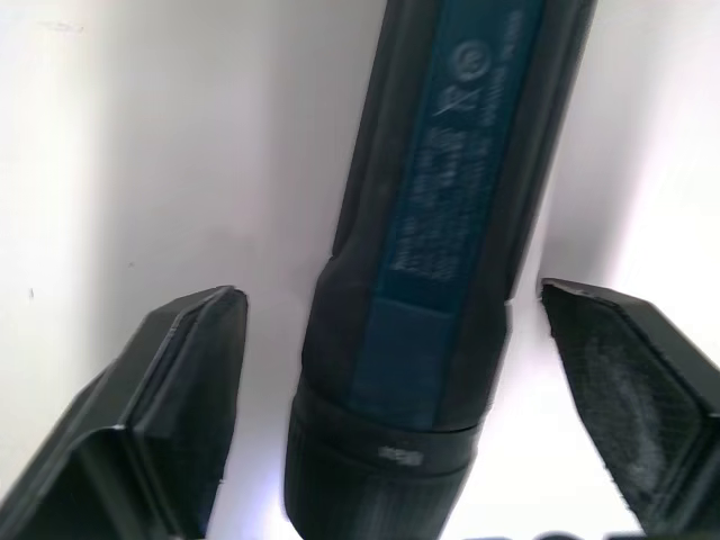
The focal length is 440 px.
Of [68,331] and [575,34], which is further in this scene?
[68,331]

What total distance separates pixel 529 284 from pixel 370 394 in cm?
4.8

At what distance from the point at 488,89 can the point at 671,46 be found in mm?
55

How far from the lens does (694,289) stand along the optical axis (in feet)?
0.324

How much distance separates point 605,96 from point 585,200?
0.023 m

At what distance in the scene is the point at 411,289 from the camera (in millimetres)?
74

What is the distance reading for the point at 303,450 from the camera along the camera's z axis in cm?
8.5

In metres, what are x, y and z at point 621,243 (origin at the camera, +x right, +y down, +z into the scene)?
(0.060, -0.005, 0.099)

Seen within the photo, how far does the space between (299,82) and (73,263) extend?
0.236 ft

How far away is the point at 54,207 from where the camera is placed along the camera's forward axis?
10.7 centimetres

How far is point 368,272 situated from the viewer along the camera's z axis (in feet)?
0.249

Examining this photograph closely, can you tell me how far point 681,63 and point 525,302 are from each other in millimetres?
60

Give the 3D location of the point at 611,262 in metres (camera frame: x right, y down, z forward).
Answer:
(0.058, -0.001, 0.100)

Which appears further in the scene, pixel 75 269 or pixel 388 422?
pixel 75 269

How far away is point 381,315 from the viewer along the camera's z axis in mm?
75

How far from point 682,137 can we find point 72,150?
13.9 centimetres

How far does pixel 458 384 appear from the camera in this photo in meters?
0.077

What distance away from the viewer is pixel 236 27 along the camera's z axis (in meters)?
0.095

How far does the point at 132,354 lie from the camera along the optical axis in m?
0.064

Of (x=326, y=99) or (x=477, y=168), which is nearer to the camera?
(x=477, y=168)

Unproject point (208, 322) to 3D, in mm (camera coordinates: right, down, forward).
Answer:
(-26, 10, 76)
